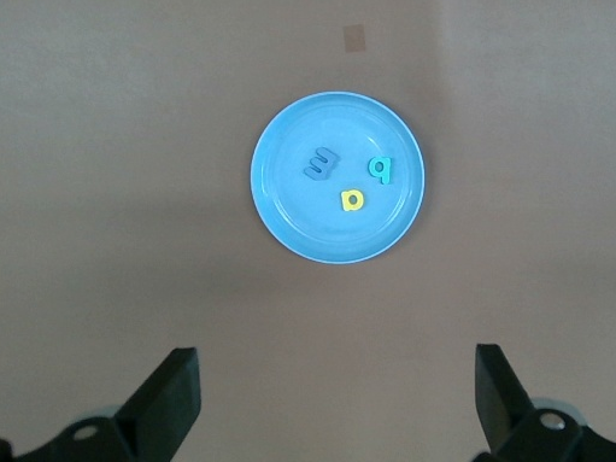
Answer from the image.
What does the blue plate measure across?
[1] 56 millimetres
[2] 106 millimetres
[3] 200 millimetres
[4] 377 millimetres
3
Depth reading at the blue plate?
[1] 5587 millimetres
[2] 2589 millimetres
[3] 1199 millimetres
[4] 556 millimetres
4
